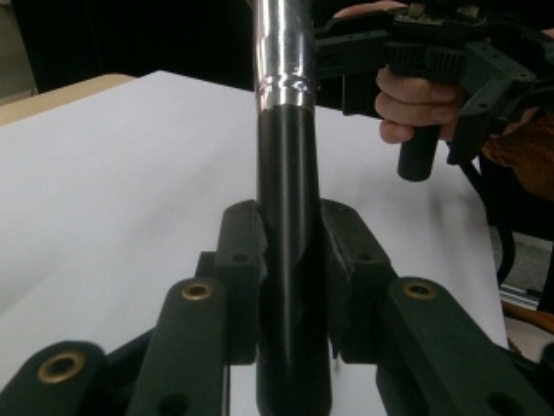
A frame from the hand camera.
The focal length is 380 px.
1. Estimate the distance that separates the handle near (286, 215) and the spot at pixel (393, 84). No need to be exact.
18 cm
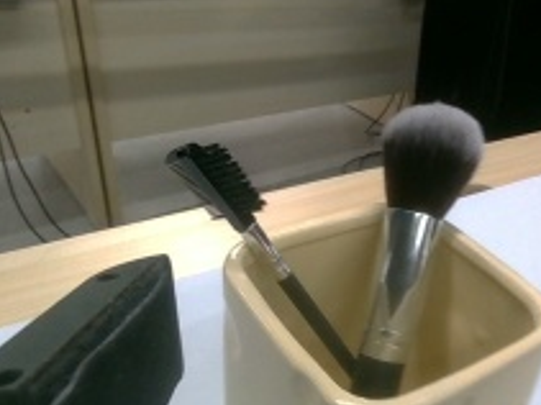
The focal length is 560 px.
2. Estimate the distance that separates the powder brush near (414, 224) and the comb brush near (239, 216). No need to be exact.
6 cm
